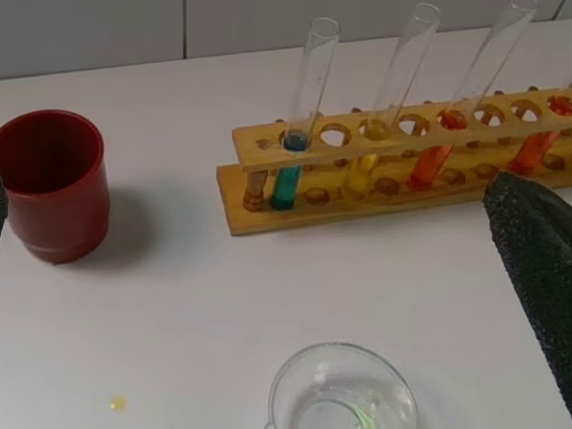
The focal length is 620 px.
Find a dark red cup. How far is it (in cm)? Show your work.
Position in the image: (45, 148)
Edge pixels: (26, 114), (88, 253)
Apparent size = √((88 − 26)² + (253 − 114)²) = 152 px
Actual size ≈ 11.0 cm
Depth = focal length × actual size ÷ apparent size = 620 × 11.0 ÷ 152 = 44.9 cm
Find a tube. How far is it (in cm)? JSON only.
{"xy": [297, 124], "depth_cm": 43.5}
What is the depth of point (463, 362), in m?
0.423
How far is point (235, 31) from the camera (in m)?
0.610
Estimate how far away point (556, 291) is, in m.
0.098
